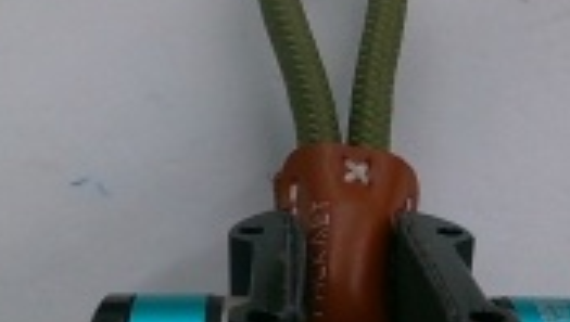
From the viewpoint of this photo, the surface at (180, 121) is 135 mm away.
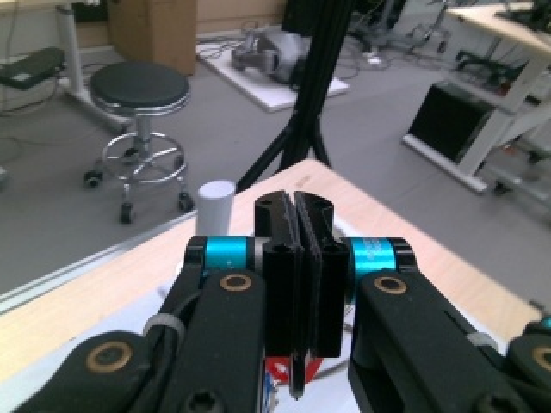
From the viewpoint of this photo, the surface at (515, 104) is 1701 mm away.
